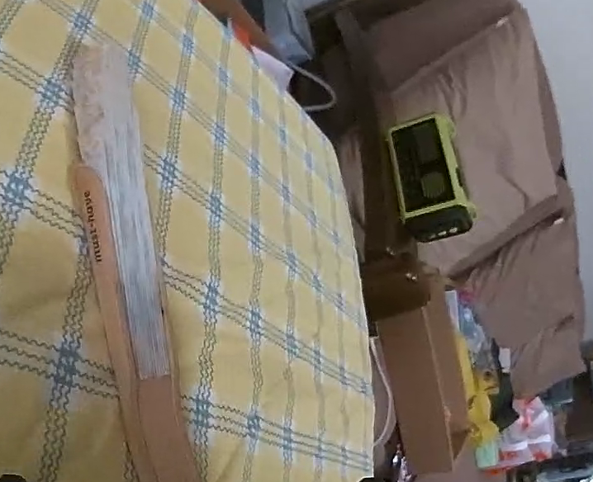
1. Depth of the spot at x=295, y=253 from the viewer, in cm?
27.1
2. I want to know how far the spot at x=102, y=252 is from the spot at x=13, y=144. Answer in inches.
1.7
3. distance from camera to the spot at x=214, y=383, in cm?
17.6
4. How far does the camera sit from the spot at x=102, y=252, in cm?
15.0
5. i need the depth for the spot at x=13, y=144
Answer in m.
0.134
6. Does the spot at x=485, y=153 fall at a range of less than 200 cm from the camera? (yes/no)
yes
